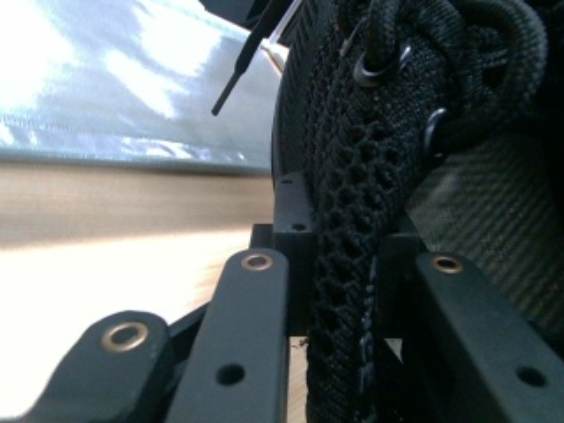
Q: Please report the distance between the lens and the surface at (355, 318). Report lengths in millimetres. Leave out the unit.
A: 76
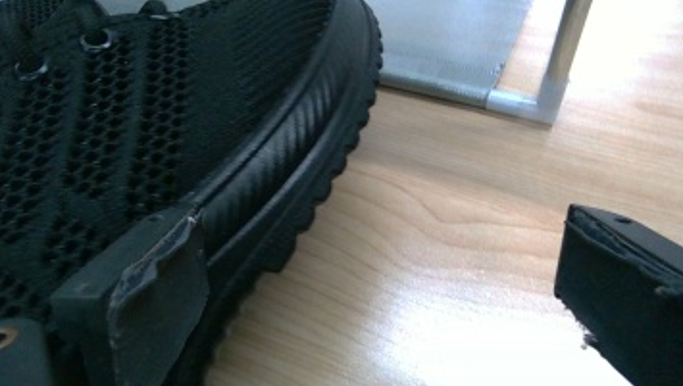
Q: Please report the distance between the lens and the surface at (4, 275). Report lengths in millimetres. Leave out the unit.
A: 152
